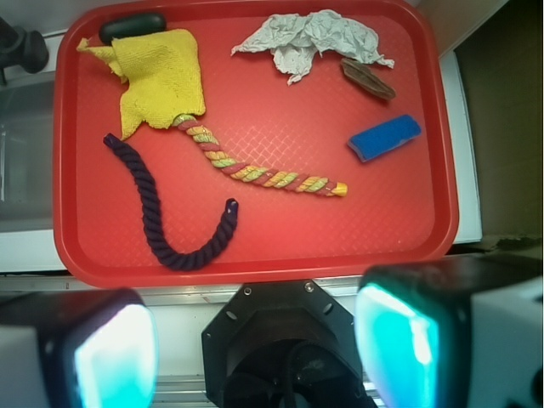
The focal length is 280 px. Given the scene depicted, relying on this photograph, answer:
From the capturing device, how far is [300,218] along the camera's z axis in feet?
0.922

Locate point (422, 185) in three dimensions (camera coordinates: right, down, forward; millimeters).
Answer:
(171, -23, 287)

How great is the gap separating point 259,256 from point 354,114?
17.6cm

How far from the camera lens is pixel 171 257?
26.6 cm

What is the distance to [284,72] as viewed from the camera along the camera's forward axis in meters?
0.283

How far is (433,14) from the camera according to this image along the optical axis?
274mm

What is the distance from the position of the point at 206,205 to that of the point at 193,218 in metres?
0.018

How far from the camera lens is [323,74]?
0.289 m

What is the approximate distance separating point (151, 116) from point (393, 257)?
278mm

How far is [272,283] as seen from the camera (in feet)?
0.864

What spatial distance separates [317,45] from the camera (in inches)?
10.73

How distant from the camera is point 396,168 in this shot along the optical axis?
287 mm

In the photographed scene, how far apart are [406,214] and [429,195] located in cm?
3.3

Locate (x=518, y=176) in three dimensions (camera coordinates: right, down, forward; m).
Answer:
(0.248, -0.030, 0.244)

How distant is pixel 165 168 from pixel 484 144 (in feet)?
1.102

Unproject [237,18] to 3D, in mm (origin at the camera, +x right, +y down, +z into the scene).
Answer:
(-22, -205, 293)

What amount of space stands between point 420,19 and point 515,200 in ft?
0.697

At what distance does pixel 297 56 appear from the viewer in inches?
11.05
